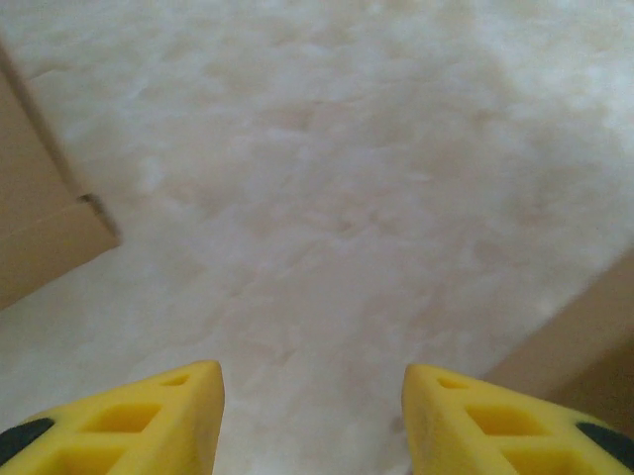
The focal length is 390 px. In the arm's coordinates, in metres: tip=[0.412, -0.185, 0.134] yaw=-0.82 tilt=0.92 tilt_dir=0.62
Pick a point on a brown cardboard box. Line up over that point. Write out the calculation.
Brown cardboard box: at (55, 227)
Going straight down, the gripper lands at: (274, 406)
Error right in the picture ≈ -0.105 m
Error up in the picture ≈ 0.071 m
Picture right, in the arm's axes = (cos(yaw), sin(yaw)) = (cos(-0.82), sin(-0.82)) = (0.682, -0.731)
Picture up, in the arm's axes = (-sin(yaw), cos(yaw)) = (0.731, 0.682)
Move = error right × picture right + error up × picture up = -0.105 × (0.682, -0.731) + 0.071 × (0.731, 0.682) = (-0.020, 0.125) m
Target = tip + move = (0.412, -0.185) + (-0.020, 0.125) = (0.392, -0.060) m
Distance to move = √((-0.020)² + 0.125²) = 0.127 m
Lined up to begin with (within 0.02 m)? 0.127 ≥ 0.02, so no
